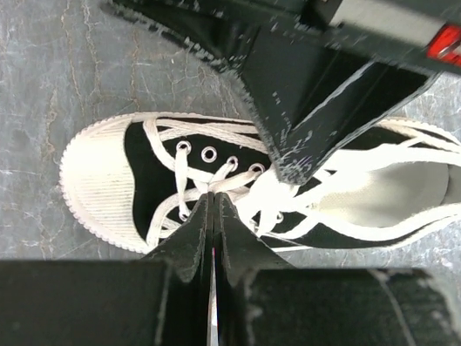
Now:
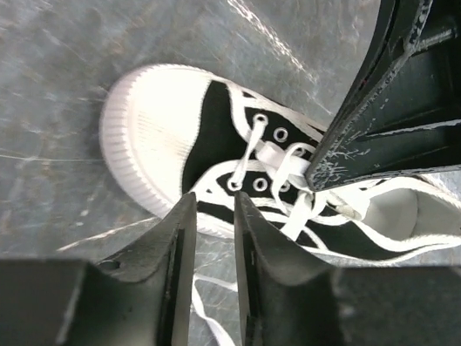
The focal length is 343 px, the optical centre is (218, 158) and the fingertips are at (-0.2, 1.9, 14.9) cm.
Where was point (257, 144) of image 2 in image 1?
[188, 172]
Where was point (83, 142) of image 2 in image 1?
[70, 234]
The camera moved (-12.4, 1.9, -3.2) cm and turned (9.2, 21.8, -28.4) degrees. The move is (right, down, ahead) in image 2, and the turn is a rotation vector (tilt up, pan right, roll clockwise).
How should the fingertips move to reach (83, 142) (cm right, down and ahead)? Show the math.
Match in image 1: (70, 234)
Lens distortion: small
With the camera's turn undone = (70, 234) rotated by (-9.2, -21.8, 28.4) degrees = (-177, 176)
Shift in x = -177 - 83 = -260 px
Pixels from centre = -177 - 218 = -395 px
Depth = (focal length * move right - pixels from centre * move ahead) / shift = (343 * (-12.4) - (-395) * (-3.2)) / (-260) = (-4253.2 - 1264) / (-260) = -5517.2 / (-260) = 21.2 cm
Right of the camera = (x - centre x) * depth / focal length = (83 - 218) * 21.2 / 343 = -8.3 cm
Down from the camera = (y - centre y) * depth / focal length = (142 - 158) * 21.2 / 343 = -1.0 cm
From the fingertips = (right, down, depth) - fingertips = (-8.3, -1.0, 21.2) - (-0.2, 1.9, 14.9) = (-8.1, -2.9, 6.3) cm
Between the fingers? no
